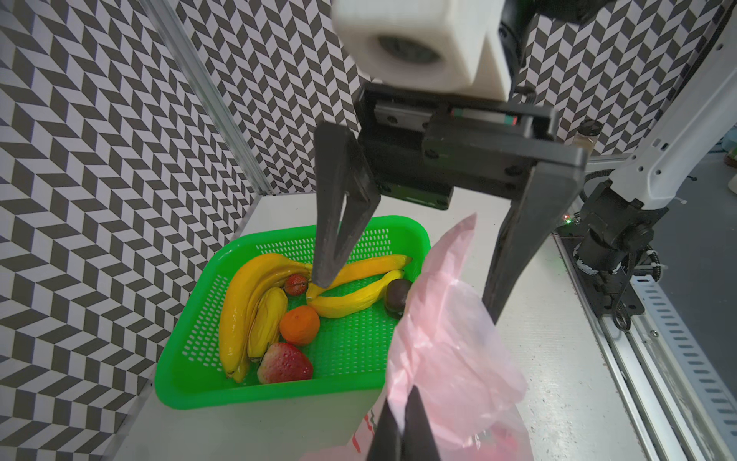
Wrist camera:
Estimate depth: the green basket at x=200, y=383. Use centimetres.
35.0 cm
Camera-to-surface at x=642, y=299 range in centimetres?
41.3 cm
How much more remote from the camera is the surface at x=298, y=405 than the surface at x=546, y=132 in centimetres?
25.9 cm
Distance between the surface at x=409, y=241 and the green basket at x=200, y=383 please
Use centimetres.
35.7 cm
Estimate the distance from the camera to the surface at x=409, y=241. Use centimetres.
44.0 cm
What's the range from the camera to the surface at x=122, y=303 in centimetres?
40.4 cm
